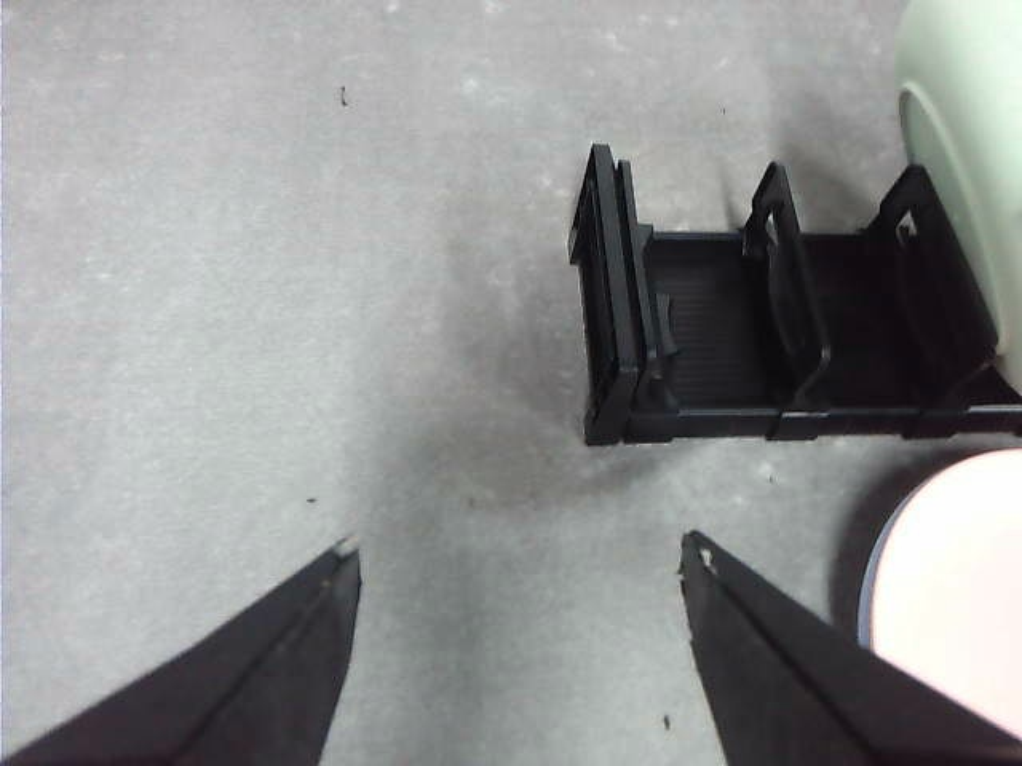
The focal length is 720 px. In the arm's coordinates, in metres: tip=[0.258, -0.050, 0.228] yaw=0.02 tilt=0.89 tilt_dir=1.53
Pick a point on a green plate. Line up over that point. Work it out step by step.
Green plate: at (966, 144)
Spot straight below the gripper: (492, 709)
Offset right in the picture: about 0.169 m
Offset up in the picture: about 0.176 m
Picture right, in the arm's axes = (cos(yaw), sin(yaw)) = (cos(0.02), sin(0.02)) = (1.000, 0.020)
Picture up, in the arm's axes = (-sin(yaw), cos(yaw)) = (-0.020, 1.000)
Move = offset right * picture right + offset up * picture up = 0.169 * (1.000, 0.020) + 0.176 * (-0.020, 1.000) = (0.165, 0.179) m
New position = tip + move = (0.258, -0.050) + (0.165, 0.179) = (0.423, 0.129) m
Length of the move = sqrt(0.165^2 + 0.179^2) = 0.243 m
Already lined up (within 0.02 m)? 0.243 >= 0.02, so no
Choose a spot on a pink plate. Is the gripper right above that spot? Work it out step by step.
Pink plate: at (958, 592)
Spot straight below the gripper: (492, 709)
Offset right in the picture: about 0.212 m
Offset up in the picture: about 0.049 m
Picture right, in the arm's axes = (cos(yaw), sin(yaw)) = (cos(0.02), sin(0.02)) = (1.000, 0.020)
Picture up, in the arm's axes = (-sin(yaw), cos(yaw)) = (-0.020, 1.000)
Move = offset right * picture right + offset up * picture up = 0.212 * (1.000, 0.020) + 0.049 * (-0.020, 1.000) = (0.211, 0.053) m
New position = tip + move = (0.258, -0.050) + (0.211, 0.053) = (0.469, 0.003) m
Length of the move = sqrt(0.211^2 + 0.053^2) = 0.218 m
Lined up (within 0.02 m)? 0.218 >= 0.02, so no
